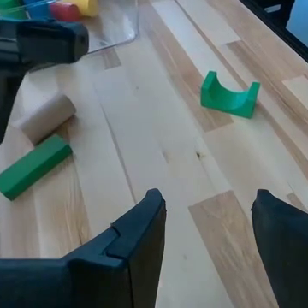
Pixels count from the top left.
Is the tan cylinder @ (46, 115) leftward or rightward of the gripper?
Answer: Left.
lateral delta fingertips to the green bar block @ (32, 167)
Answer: Left 15.5 centimeters.
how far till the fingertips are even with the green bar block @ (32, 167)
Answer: 14.9 centimeters.
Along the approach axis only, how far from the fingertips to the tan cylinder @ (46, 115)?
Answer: 19.1 centimeters.
